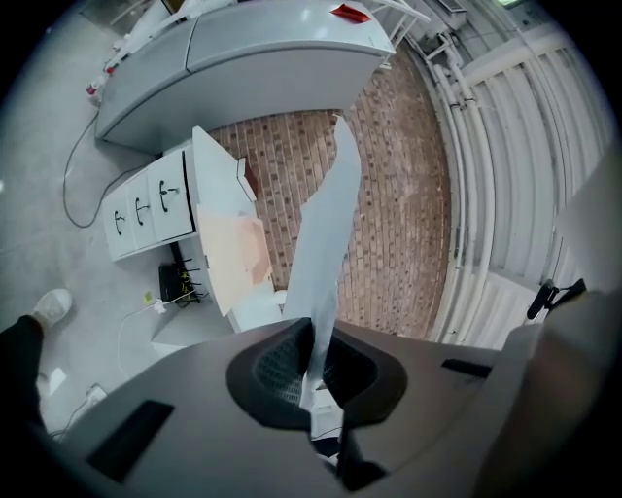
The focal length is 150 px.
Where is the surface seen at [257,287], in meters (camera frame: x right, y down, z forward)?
(-0.288, 0.219, 0.761)

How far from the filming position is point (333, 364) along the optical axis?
8.0cm

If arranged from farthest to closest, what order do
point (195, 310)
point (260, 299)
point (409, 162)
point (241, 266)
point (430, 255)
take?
point (430, 255)
point (409, 162)
point (195, 310)
point (260, 299)
point (241, 266)

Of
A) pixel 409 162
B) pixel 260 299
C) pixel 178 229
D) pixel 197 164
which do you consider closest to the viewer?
pixel 197 164

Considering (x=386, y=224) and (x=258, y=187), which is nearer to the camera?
(x=258, y=187)

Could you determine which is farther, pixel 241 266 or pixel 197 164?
pixel 241 266

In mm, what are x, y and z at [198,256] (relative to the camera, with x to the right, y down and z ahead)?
(-808, 67, 923)

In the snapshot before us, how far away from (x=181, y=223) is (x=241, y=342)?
563 mm

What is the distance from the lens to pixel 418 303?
146.0 cm

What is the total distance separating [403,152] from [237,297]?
1.574 metres

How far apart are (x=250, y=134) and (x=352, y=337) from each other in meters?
1.256

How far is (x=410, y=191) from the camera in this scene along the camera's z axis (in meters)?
1.116

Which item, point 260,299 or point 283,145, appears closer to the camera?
point 260,299

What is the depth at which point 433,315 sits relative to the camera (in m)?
1.588

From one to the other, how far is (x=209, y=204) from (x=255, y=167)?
0.663m

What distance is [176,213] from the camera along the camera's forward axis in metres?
0.410

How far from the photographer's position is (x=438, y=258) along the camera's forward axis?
134.2 centimetres

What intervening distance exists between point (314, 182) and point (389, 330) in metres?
1.783

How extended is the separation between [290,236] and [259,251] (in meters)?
0.282

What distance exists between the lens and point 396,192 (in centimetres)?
110.1

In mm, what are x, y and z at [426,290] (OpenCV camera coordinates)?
(1357, 506, 1427)

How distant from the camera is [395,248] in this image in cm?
122.6

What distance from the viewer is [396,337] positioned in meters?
0.068
